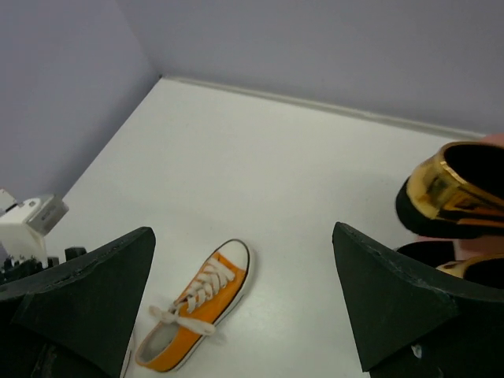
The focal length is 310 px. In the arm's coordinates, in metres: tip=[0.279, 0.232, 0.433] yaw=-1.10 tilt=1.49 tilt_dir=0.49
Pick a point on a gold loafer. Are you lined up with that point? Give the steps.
Gold loafer: pixel (453, 193)
Where the gripper would land if lowered straight down: (302, 353)
Gap right in the image ≈ 0.163 m
Gap up in the image ≈ 0.086 m
Image right, in the arm's axes = (cos(yaw), sin(yaw)) = (cos(-1.10), sin(-1.10)) = (0.454, -0.891)
Image up, in the arm's axes = (-sin(yaw), cos(yaw)) = (0.891, 0.454)
Move = gap right * image right + gap up * image up = 0.163 * (0.454, -0.891) + 0.086 * (0.891, 0.454) = (0.151, -0.106) m
Target = tip + move = (0.279, 0.232) + (0.151, -0.106) = (0.430, 0.126) m
Distance to move = sqrt(0.151^2 + (-0.106)^2) = 0.184 m
Lined up (within 0.02 m)? 0.184 >= 0.02, so no
